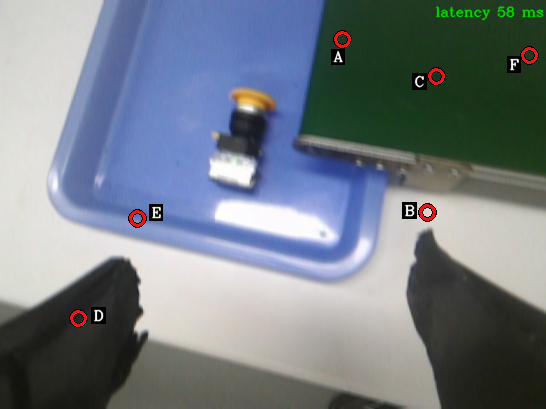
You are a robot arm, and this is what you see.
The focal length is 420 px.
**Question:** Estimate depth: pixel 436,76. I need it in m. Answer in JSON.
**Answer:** {"answer_m": 0.279}

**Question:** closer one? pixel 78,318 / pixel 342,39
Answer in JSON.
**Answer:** {"answer": "pixel 78,318"}

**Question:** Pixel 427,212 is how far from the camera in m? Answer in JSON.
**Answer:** {"answer_m": 0.326}

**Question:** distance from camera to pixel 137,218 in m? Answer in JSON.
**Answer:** {"answer_m": 0.331}

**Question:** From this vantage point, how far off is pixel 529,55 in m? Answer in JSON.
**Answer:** {"answer_m": 0.274}

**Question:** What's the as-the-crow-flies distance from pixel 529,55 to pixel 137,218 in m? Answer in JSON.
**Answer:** {"answer_m": 0.301}

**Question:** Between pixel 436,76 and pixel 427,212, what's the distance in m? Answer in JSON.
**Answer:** {"answer_m": 0.105}

